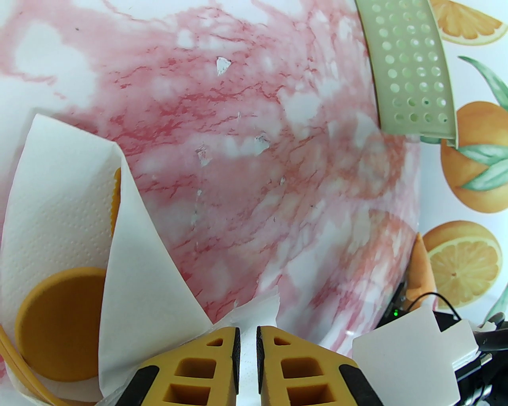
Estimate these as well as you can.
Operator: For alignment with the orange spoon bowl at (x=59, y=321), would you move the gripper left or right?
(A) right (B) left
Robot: B
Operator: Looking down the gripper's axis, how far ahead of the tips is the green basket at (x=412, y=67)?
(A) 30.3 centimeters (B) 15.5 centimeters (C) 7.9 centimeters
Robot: B
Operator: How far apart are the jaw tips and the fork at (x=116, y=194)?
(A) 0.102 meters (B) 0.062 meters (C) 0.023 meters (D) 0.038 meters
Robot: B
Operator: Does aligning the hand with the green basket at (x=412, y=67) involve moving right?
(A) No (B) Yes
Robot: B
